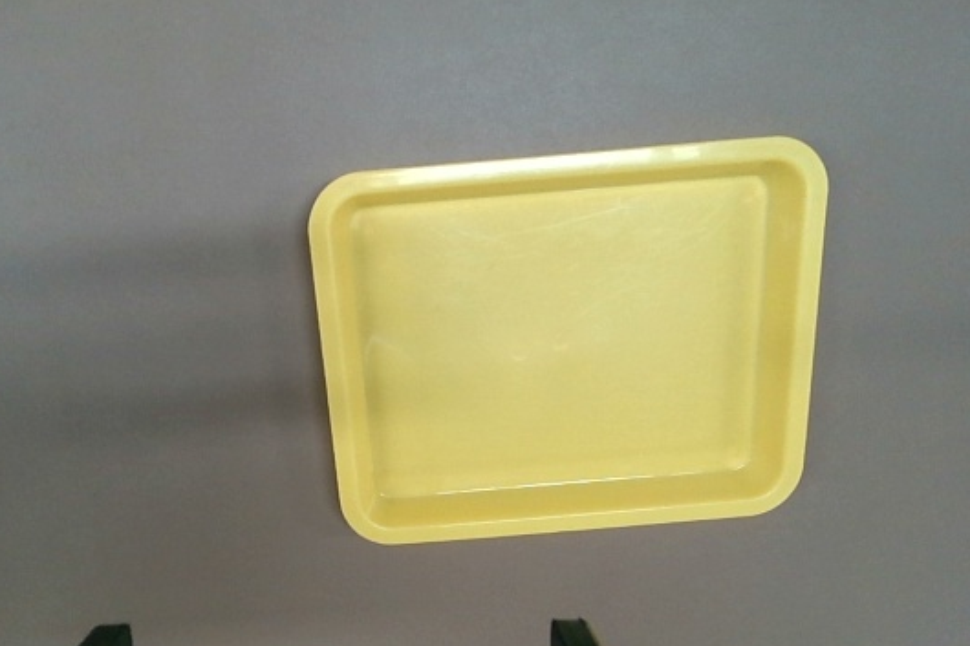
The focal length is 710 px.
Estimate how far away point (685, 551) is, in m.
0.551
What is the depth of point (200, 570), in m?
0.555
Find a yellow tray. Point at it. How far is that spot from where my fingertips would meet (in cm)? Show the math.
Where the fingertips would meet: pixel (343, 634), depth: about 16.4 cm
Yellow tray: pixel (566, 341), depth: about 50.4 cm
Ahead = object depth - fingertip depth = 50.4 - 16.4 = 34.0 cm
Right of the fingertips: about 13.6 cm
Down from the fingertips: about -8.5 cm
Distance = sqrt(ahead^2 + right^2 + down^2) = sqrt(34.0^2 + 13.6^2 + (-8.5)^2) = 37.6 cm
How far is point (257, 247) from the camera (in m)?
0.483
